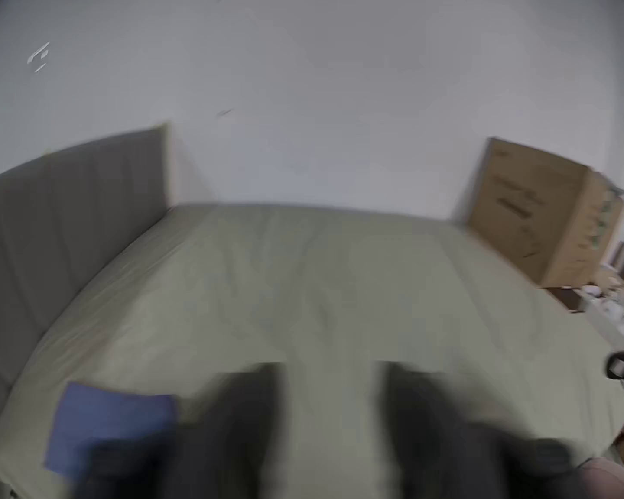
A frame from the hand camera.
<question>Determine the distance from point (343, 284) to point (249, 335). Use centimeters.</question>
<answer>The Euclidean distance from point (343, 284) to point (249, 335) measures 26.3 cm.</answer>
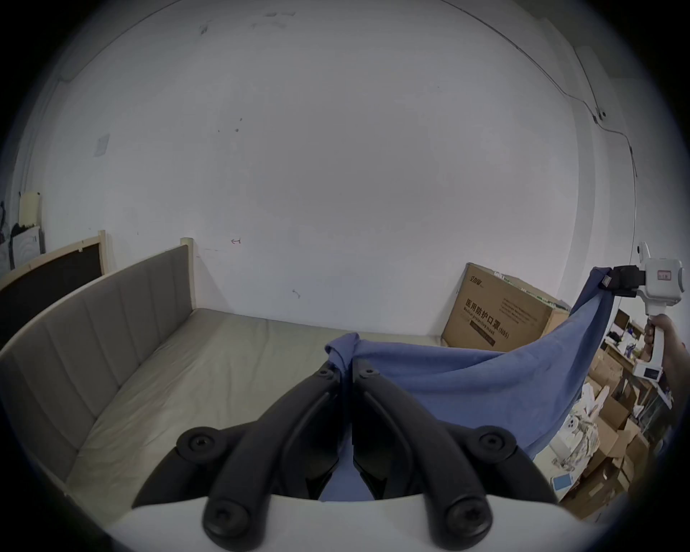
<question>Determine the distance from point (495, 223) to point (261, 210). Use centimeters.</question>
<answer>The Euclidean distance from point (495, 223) to point (261, 210) measures 131.3 cm.</answer>
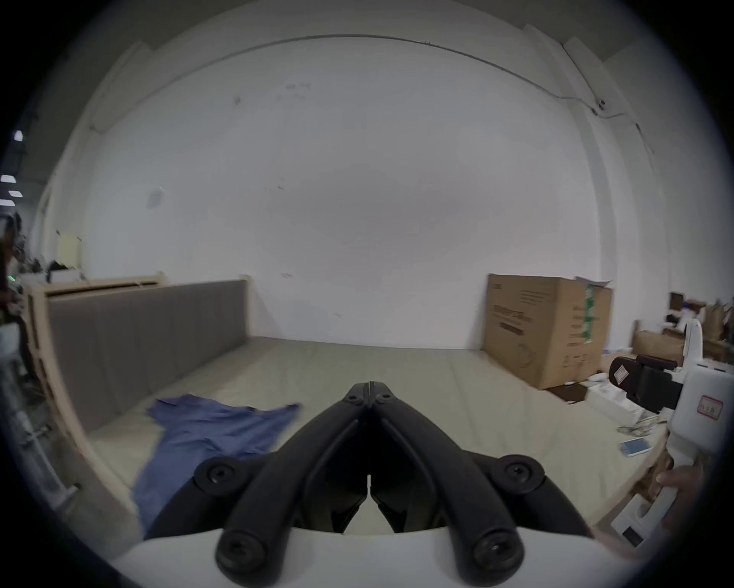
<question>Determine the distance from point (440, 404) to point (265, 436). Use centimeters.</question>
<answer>The Euclidean distance from point (440, 404) to point (265, 436) measures 56.6 cm.</answer>
